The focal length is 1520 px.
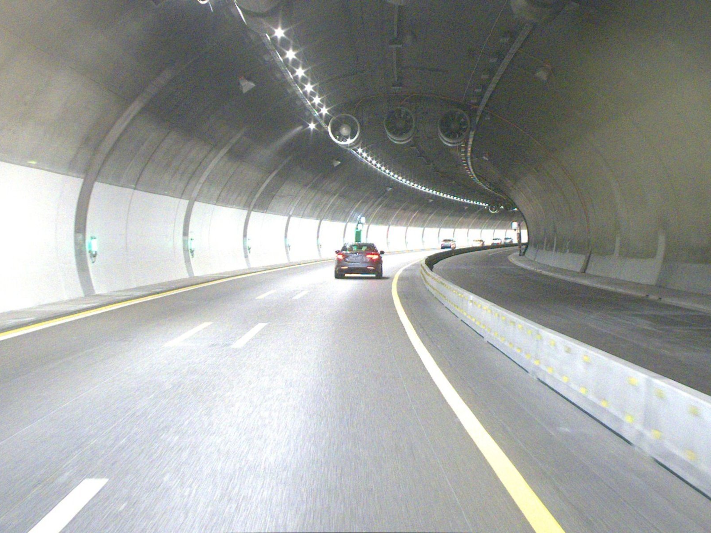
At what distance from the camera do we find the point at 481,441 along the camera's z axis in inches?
450

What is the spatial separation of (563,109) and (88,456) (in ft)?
160

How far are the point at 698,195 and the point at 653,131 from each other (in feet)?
9.03

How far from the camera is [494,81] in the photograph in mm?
59989

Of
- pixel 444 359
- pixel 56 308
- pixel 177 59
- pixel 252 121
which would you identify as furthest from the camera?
pixel 252 121

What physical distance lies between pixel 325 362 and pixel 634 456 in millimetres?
8176

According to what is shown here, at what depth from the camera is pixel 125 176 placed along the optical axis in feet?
139

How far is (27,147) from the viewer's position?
3064 cm

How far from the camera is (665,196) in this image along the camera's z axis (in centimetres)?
5071

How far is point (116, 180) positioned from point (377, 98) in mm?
31593

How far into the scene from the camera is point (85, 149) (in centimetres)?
3613

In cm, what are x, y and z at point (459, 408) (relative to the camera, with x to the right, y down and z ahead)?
(93, 126, 1357)

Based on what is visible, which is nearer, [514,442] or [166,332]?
[514,442]

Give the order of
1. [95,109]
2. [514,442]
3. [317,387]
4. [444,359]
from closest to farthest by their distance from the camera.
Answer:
[514,442] → [317,387] → [444,359] → [95,109]

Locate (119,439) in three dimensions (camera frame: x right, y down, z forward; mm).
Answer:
(-1766, 1285, 11389)

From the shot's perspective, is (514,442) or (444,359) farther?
(444,359)

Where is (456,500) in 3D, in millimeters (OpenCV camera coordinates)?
(580, 1342, 8796)

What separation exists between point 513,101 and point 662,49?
91.0 feet

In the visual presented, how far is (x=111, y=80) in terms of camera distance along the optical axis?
33.8 meters

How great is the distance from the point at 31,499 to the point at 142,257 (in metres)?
38.4

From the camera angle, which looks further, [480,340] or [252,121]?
[252,121]

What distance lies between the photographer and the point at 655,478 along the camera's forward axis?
968cm

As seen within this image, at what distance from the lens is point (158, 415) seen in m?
12.8
